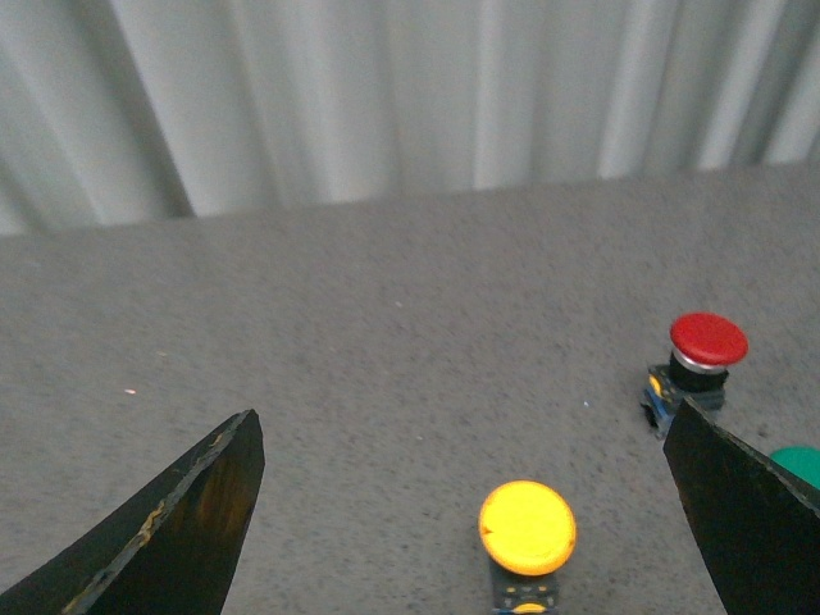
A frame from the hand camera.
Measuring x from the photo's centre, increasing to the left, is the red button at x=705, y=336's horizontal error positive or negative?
negative
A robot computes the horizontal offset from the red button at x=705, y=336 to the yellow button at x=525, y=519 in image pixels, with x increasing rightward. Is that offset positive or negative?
negative
